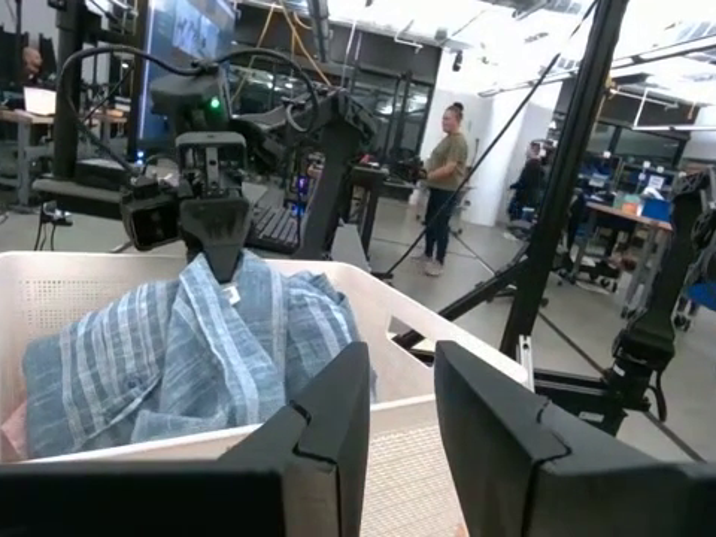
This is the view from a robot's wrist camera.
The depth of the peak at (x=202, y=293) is 14.1 inches.
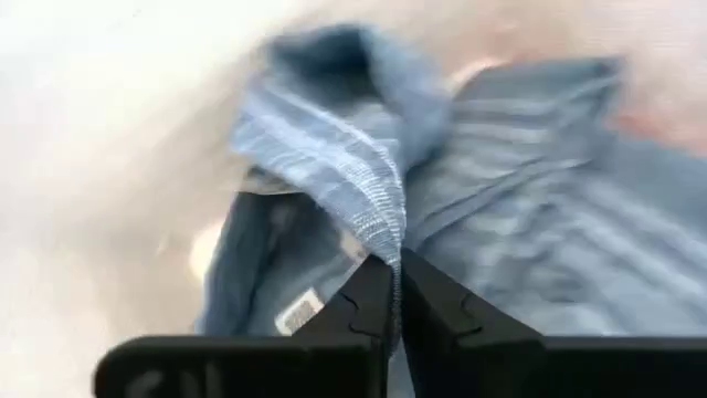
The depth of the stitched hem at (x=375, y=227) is 3.9 inches.
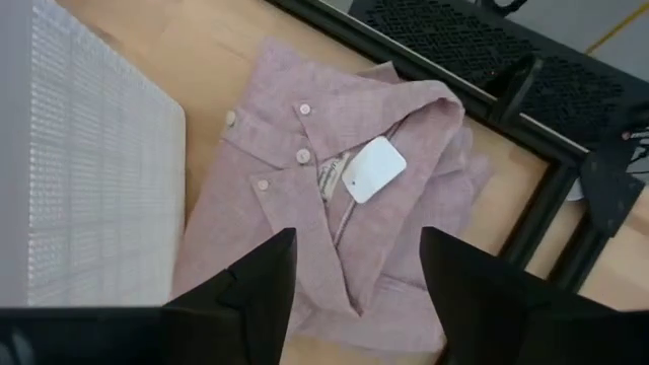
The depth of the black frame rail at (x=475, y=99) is 12.7 inches.
